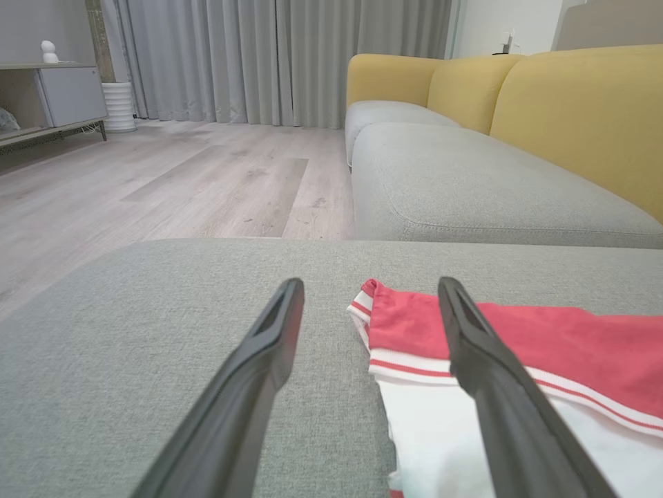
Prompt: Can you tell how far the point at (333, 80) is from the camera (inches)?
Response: Its depth is about 134.3 inches.

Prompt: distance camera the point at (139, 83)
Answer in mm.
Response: The depth is 3441 millimetres.

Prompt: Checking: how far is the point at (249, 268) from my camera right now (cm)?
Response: About 32.9 centimetres.

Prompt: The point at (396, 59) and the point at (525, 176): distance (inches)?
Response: The distance is about 89.3 inches.

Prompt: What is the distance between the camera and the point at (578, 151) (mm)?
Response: Its depth is about 887 millimetres.

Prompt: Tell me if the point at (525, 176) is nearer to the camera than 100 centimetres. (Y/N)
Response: Y

